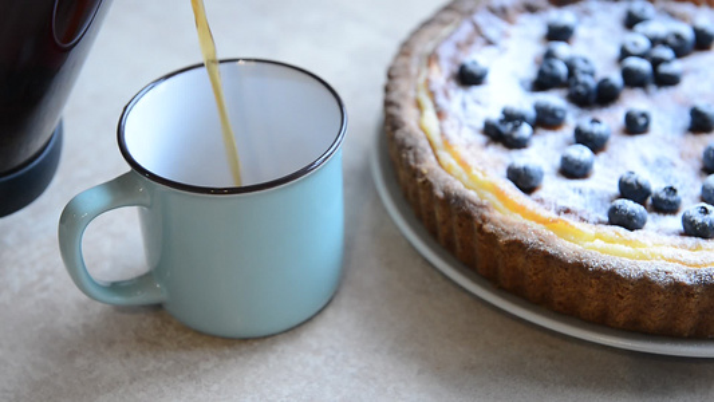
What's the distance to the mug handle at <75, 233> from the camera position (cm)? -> 45.3 centimeters
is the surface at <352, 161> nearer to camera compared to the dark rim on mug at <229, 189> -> no
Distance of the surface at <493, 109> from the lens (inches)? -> 22.5 inches
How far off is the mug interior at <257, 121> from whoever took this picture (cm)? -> 51.9 centimeters
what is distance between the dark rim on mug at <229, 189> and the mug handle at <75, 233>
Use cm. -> 6.1 centimeters
